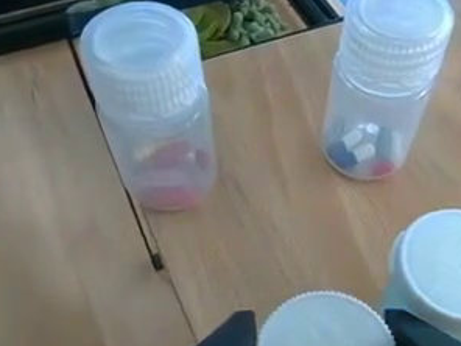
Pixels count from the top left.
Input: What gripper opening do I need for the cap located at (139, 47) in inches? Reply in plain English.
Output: Close to 1.2in.
